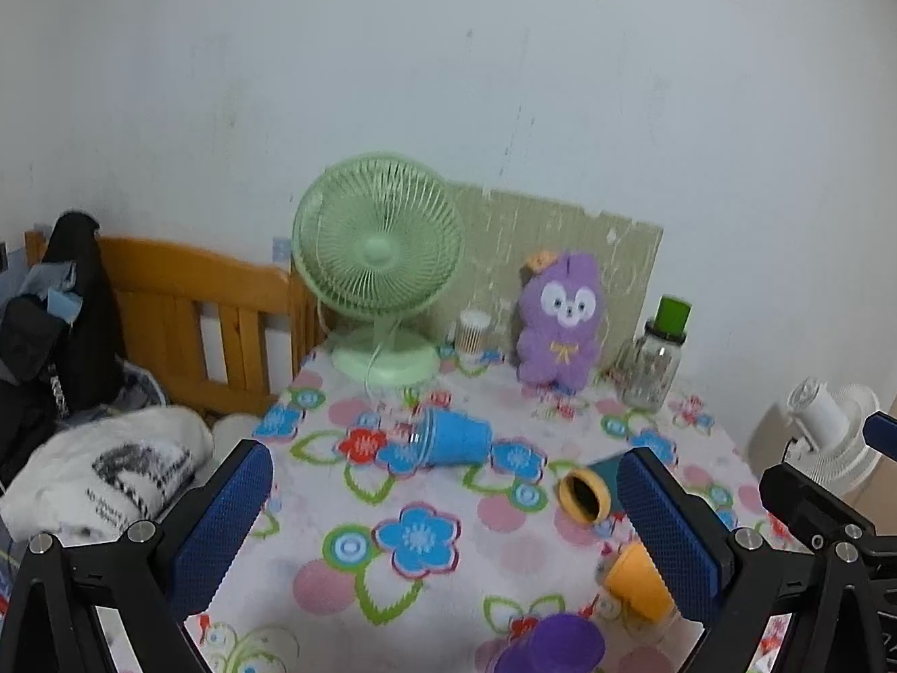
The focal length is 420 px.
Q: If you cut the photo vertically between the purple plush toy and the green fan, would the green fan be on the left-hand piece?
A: yes
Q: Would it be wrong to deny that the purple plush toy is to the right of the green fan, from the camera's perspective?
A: yes
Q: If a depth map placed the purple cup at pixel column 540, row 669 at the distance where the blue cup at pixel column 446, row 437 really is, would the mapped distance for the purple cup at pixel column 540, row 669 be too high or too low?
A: too high
